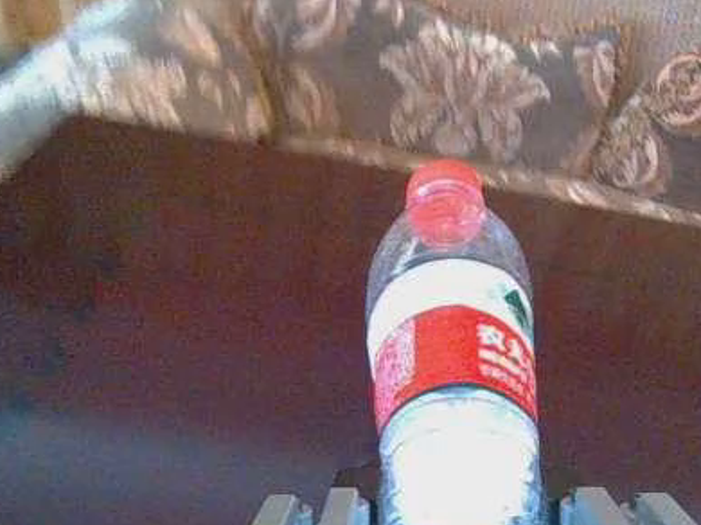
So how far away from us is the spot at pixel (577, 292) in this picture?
Approximately 35.2 cm.
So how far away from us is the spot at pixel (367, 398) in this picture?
Approximately 27.8 cm.
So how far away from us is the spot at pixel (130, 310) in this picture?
Approximately 30.4 cm.
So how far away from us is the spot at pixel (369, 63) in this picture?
Approximately 127.8 cm.
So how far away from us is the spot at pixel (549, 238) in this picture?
Approximately 38.8 cm.
